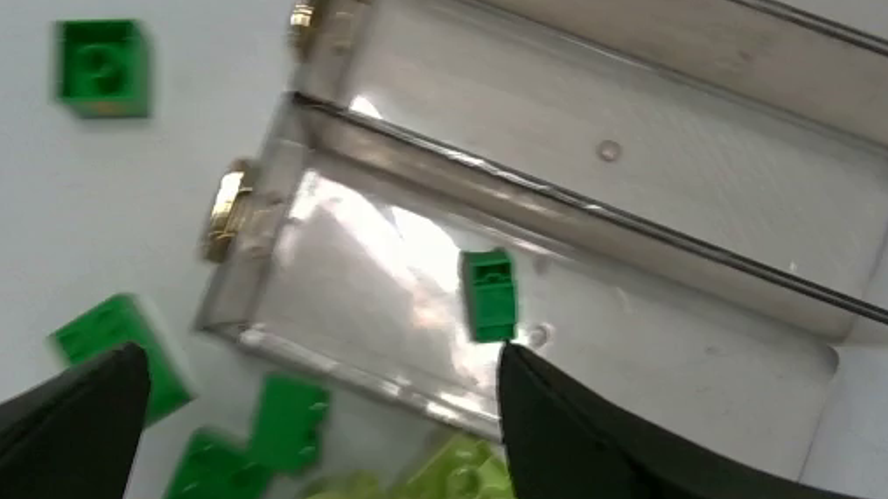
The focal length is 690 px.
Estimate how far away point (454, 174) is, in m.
0.250
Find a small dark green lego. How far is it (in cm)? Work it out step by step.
Pixel: (102, 62)
Endpoints: (103, 21), (103, 116)
Apparent size = 116 - 21 = 95 px
Real size ~ 3.5 cm
Distance = focal length * real size / apparent size = 690 * 3.5 / 95 = 25.4 cm
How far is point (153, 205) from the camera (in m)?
0.276
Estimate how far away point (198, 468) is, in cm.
25.0
